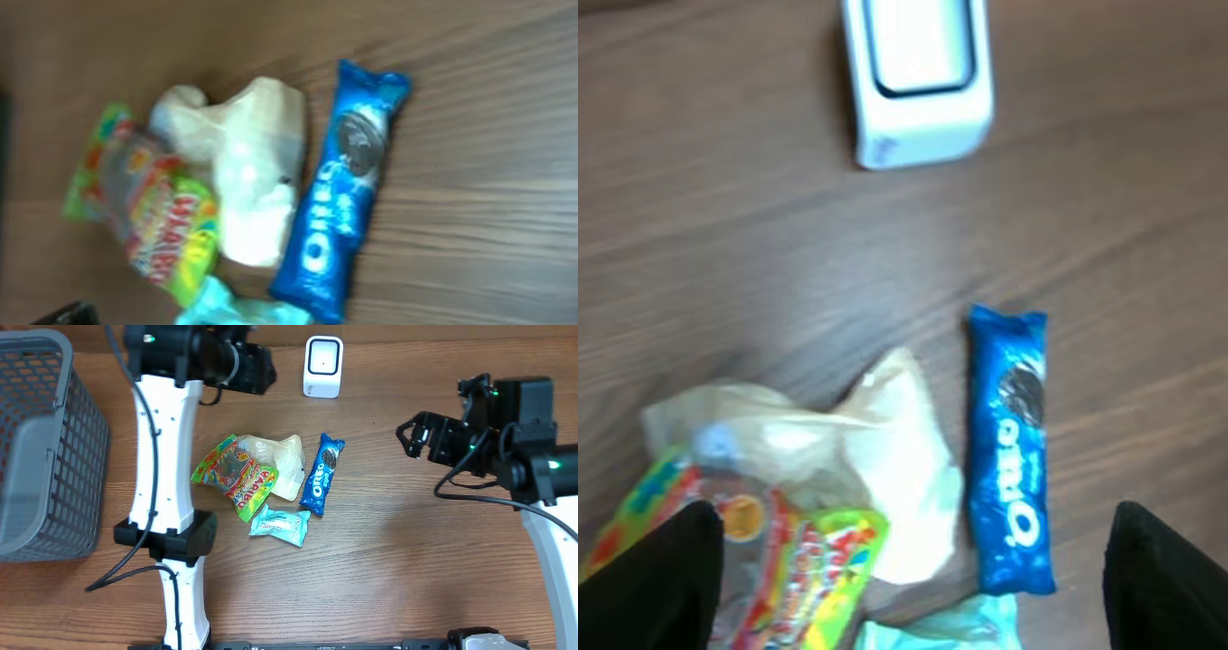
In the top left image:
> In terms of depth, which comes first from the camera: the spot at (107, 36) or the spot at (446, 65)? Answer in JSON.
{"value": "spot at (446, 65)"}
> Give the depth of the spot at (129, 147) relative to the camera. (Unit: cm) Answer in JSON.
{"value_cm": 47.4}
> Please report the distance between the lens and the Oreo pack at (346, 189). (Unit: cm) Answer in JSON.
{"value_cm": 38.0}
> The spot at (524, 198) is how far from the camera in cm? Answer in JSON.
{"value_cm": 33.4}
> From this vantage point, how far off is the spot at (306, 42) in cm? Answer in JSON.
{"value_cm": 45.5}
